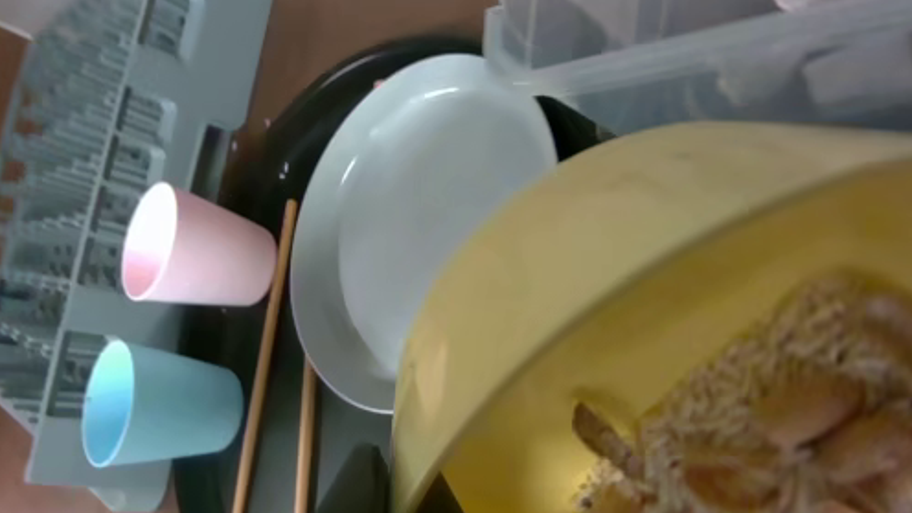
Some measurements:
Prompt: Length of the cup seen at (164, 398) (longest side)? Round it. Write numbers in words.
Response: ten centimetres

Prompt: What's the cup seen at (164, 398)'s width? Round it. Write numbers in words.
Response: seven centimetres

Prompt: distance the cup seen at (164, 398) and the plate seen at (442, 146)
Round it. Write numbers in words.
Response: twenty-two centimetres

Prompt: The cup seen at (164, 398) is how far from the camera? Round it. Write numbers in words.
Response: thirty-six centimetres

